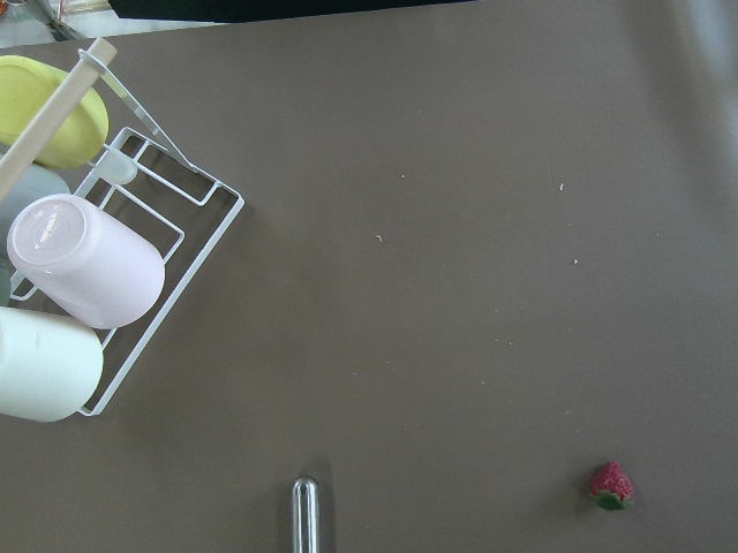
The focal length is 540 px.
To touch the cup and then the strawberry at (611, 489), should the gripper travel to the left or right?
right
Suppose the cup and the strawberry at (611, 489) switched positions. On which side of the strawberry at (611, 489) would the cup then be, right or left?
right
